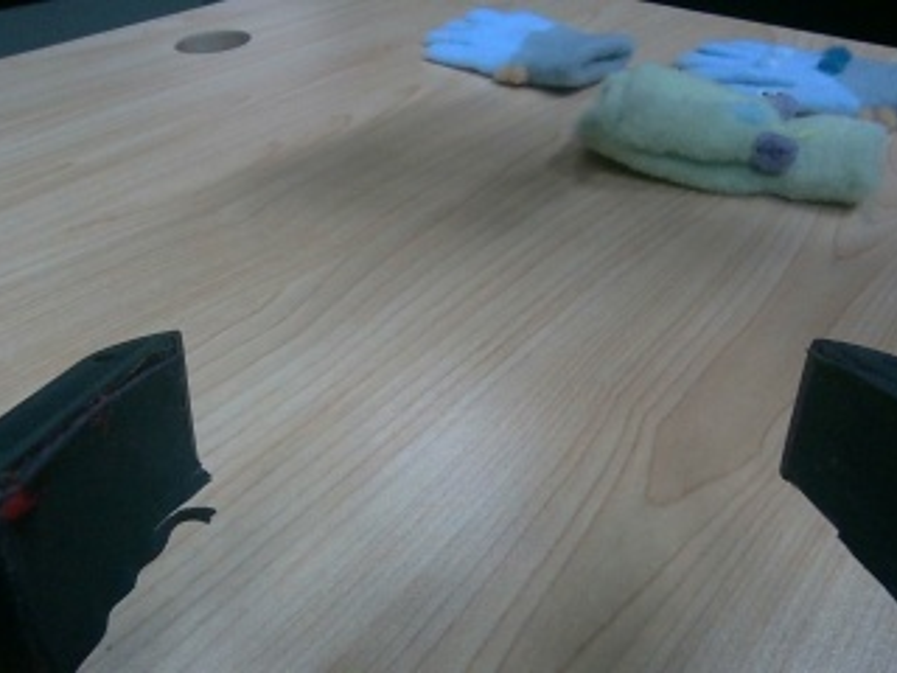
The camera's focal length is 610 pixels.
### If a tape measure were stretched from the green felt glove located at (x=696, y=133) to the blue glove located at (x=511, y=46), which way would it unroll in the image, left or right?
Left

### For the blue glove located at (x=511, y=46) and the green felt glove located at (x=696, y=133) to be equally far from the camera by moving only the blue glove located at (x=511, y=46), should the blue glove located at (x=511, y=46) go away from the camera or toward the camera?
Toward the camera

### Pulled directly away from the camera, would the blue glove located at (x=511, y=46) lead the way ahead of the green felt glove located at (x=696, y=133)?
Yes

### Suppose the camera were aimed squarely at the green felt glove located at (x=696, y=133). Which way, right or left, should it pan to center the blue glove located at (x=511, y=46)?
Left

